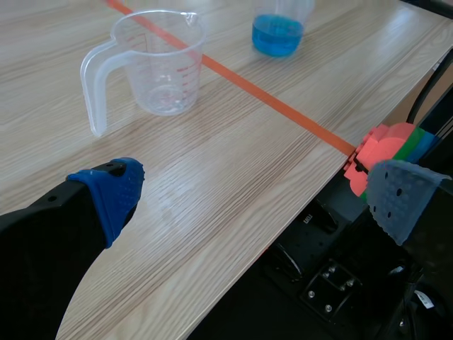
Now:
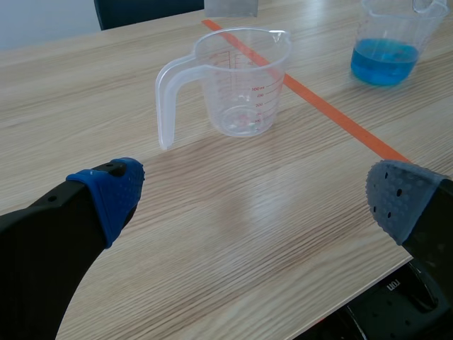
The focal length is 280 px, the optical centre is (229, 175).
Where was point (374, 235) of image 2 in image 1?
[293, 179]
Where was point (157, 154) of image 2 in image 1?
[91, 142]
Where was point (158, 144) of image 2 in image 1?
[89, 132]
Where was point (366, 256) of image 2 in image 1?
[289, 196]
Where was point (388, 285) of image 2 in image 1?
[304, 220]
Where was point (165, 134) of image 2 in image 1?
[98, 122]
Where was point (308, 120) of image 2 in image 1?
[226, 93]
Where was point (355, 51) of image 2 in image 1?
[254, 26]
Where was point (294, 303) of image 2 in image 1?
[245, 241]
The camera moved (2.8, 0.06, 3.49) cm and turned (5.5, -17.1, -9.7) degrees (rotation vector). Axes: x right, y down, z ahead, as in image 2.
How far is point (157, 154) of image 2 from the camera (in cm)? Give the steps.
In image 1: (91, 142)
Lens distortion: small
With the camera's turn undone = (91, 142) rotated by (-5.5, 17.1, 9.7) degrees = (189, 157)
Disparity in x = 189 - 157 = 32 px
Pixels from centre = 189 - 229 = -40 px
Depth = (focal length * move right - pixels from centre * move ahead) / disparity = (280 * 2.8 - (-40) * 3.49) / 32 = (784 - (-139.6)) / 32 = 923.6 / 32 = 28.9 cm
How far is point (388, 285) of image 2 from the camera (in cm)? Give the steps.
In image 1: (304, 220)
Lens distortion: small
With the camera's turn undone = (304, 220) rotated by (-5.5, 17.1, 9.7) degrees = (394, 278)
Disparity in y = 278 - 285 = -7 px, too small to triangulate
Depth by eye ~ 42.6 cm
